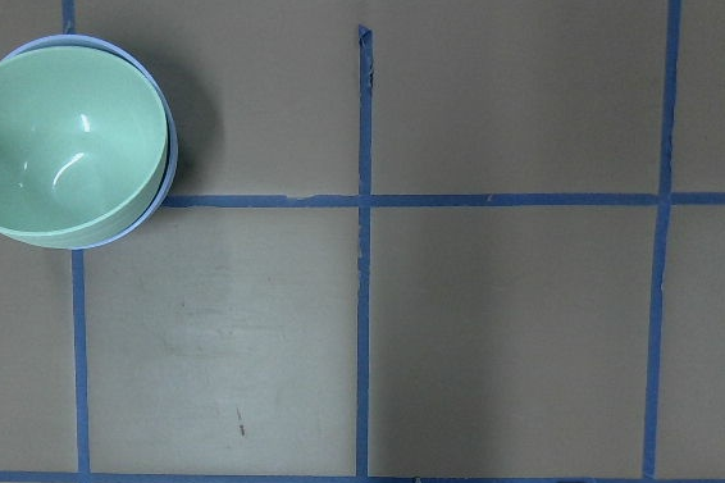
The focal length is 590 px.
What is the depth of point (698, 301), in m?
0.48
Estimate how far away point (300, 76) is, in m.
0.48
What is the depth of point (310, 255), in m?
0.49
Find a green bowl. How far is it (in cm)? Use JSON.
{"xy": [51, 149], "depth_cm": 47.3}
